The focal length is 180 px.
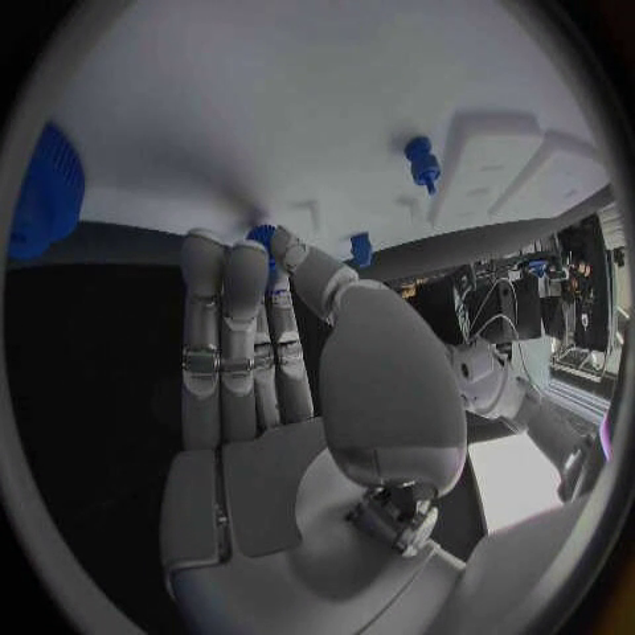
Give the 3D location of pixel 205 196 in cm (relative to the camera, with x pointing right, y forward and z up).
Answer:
(-5.6, 7.6, 5.1)

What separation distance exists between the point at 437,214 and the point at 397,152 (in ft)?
0.276

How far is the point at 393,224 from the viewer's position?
14.9 cm

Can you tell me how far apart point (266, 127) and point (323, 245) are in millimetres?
133

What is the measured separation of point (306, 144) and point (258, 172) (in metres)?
0.025

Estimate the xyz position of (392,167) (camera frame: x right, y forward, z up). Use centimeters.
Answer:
(4.3, 7.8, 6.5)

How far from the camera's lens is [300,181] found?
0.085 meters

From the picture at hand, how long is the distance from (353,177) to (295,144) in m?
0.039

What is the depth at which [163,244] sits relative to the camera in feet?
0.364

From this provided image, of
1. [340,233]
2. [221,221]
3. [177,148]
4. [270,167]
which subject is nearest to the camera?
[177,148]

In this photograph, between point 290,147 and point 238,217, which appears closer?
point 290,147

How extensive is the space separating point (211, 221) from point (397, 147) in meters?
0.112

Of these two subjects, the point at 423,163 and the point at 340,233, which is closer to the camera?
the point at 423,163

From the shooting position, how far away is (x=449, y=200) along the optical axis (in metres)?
0.098

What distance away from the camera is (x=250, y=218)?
109 mm

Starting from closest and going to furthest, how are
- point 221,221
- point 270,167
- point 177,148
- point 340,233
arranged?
point 177,148, point 270,167, point 221,221, point 340,233

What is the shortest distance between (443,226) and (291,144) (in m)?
0.179

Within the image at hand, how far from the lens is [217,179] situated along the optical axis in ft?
0.225

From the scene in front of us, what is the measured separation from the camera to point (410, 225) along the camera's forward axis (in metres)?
0.153

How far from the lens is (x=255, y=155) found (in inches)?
2.46

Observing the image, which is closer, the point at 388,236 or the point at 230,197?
the point at 230,197

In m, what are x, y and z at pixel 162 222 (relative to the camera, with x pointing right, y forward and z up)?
(-0.092, 0.081, 0.046)

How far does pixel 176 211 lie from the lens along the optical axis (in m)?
0.078
